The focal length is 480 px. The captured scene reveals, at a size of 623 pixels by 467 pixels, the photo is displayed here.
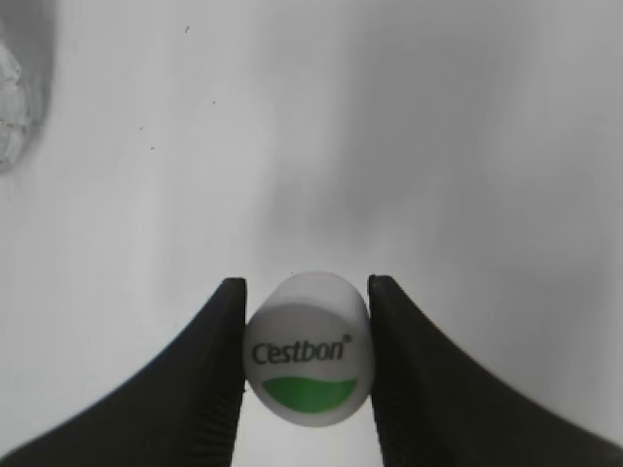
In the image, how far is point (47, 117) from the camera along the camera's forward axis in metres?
0.159

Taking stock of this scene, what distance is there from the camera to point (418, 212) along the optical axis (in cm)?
15.4

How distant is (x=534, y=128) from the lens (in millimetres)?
146

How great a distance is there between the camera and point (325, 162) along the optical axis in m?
0.154

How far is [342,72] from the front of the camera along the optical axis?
14.9 centimetres

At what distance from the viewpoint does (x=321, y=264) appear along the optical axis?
0.525 ft

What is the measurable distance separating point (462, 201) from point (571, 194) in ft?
0.107

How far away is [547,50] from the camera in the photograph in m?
0.142

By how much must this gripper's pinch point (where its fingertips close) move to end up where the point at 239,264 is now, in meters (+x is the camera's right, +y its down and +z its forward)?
(-0.024, -0.009, 0.041)

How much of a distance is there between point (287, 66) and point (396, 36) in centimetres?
3.4

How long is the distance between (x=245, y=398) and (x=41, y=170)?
0.105 meters

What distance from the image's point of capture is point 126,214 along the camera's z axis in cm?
16.3

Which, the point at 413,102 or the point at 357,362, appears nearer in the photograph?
the point at 357,362

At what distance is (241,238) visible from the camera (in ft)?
0.528

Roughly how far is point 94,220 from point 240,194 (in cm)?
5.2

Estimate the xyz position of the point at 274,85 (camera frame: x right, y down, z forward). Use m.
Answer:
(-0.013, -0.041, 0.151)

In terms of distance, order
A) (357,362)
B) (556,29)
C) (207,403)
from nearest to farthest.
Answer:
(207,403) < (357,362) < (556,29)

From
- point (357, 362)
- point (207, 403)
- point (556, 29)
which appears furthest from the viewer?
point (556, 29)

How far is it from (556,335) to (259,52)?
5.19 inches

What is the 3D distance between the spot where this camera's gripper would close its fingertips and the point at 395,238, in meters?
0.048

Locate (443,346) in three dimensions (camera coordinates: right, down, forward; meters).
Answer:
(0.023, 0.023, 0.085)

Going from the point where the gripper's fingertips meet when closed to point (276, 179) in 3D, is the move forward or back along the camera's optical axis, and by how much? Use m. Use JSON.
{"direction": "forward", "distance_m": 0.035}

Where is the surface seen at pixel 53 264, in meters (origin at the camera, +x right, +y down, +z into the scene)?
(-0.091, 0.017, 0.168)

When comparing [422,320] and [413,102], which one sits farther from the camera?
[413,102]

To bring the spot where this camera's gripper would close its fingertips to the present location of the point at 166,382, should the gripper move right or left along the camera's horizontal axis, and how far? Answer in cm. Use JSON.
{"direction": "left", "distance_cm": 2.2}

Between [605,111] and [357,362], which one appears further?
[605,111]

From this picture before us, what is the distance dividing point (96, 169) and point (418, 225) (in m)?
0.108
